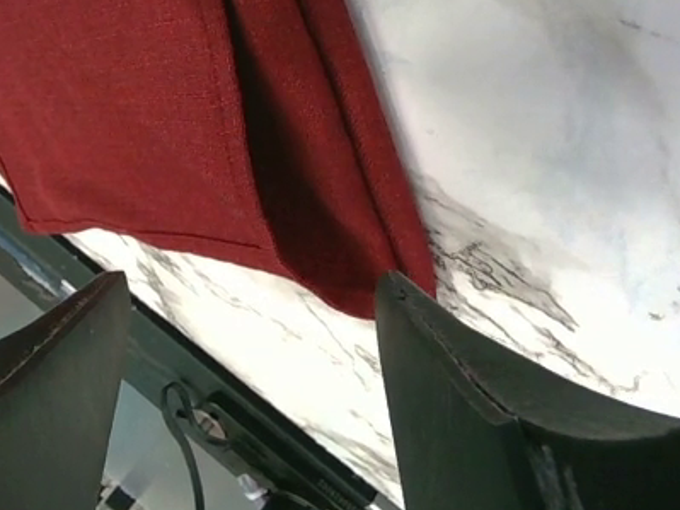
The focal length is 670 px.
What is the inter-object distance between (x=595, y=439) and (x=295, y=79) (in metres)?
0.139

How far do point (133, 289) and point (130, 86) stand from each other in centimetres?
17.5

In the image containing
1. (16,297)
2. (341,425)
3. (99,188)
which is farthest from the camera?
(16,297)

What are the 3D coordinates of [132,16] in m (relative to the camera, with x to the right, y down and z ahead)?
(-0.065, -0.074, 0.198)

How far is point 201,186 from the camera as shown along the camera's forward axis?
0.805ft

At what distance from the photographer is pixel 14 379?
86 millimetres

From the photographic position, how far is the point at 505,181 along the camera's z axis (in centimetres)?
18.1

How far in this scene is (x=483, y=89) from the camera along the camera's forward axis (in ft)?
0.537

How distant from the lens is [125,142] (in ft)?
0.844

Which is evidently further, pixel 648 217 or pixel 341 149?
pixel 341 149

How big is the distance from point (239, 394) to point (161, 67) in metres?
0.238

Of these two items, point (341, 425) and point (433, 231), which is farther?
point (341, 425)

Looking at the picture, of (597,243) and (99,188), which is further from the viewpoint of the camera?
(99,188)

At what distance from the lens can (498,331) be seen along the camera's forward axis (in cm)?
22.7

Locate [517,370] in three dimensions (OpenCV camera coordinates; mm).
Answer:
(23, 15, 93)

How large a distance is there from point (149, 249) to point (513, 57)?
0.739 ft

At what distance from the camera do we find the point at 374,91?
176 mm

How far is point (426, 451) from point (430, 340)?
0.018 m

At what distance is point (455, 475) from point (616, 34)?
0.317ft

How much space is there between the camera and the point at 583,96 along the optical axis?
0.498 ft

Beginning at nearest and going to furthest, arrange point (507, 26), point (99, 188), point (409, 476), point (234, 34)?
point (409, 476) → point (507, 26) → point (234, 34) → point (99, 188)

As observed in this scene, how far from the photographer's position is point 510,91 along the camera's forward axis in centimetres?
16.0

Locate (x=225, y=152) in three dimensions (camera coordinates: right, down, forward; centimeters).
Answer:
(-3.7, -3.3, 21.2)
